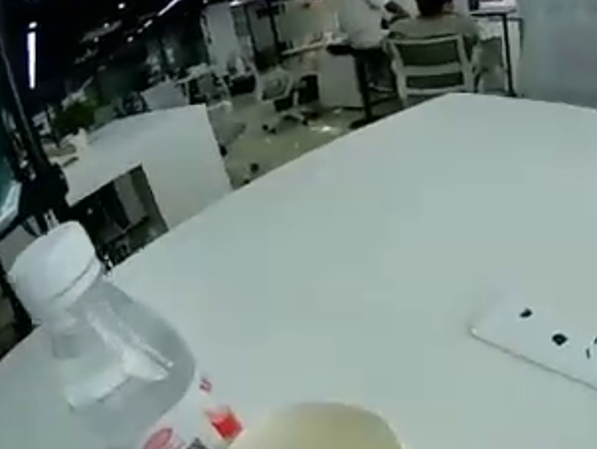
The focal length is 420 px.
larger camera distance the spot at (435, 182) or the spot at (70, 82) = spot at (70, 82)
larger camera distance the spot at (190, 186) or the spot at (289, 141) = spot at (289, 141)
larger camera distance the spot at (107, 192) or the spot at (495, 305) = spot at (107, 192)
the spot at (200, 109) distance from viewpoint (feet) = 6.7
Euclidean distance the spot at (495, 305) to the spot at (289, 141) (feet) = 11.6
